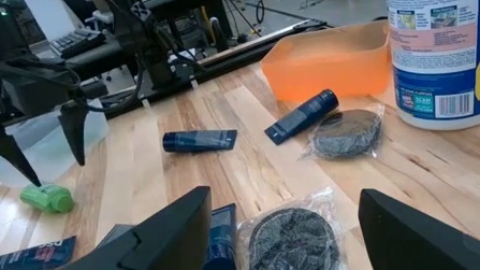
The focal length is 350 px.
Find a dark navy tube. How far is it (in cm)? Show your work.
Pixel: (310, 112)
Edges: (271, 138), (335, 95)
Span in the image = sqrt((335 - 271)**2 + (138 - 95)**2) = 77 px
Real span ~ 10.3 cm
Depth = focal length * real span / span in the image = 350 * 10.3 / 77 = 46.8 cm
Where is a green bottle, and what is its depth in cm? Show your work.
Pixel: (48, 198)
Edges: (46, 184), (46, 212)
Span in the image = 212 - 184 = 28 px
Real span ~ 3.9 cm
Depth = focal length * real span / span in the image = 350 * 3.9 / 28 = 48.8 cm
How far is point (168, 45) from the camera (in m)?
0.705
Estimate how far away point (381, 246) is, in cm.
9.1
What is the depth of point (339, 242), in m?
0.294
